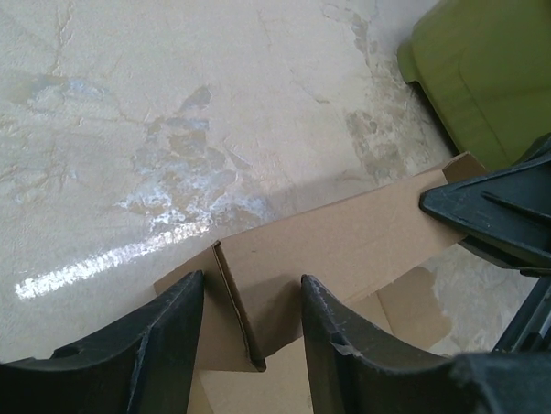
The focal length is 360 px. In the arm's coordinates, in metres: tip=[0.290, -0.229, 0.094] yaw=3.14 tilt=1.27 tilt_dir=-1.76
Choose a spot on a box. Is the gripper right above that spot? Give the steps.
Box: pixel (363, 243)
Where the gripper would land: (251, 281)
Gap right in the image ~ 0.058 m
Gap up in the image ~ 0.023 m
Image right, in the arm's axes = (cos(yaw), sin(yaw)) = (cos(3.14), sin(3.14)) = (-1.000, 0.002)
Image up, in the arm's axes = (-sin(yaw), cos(yaw)) = (-0.002, -1.000)
Move = gap right * image right + gap up * image up = 0.058 * (-1.000, 0.002) + 0.023 * (-0.002, -1.000) = (-0.058, -0.023) m
Target = tip + move = (0.290, -0.229) + (-0.058, -0.023) = (0.232, -0.252) m
Distance to move = sqrt((-0.058)**2 + (-0.023)**2) = 0.062 m
Lined up (within 0.02 m)? 0.062 >= 0.02, so no
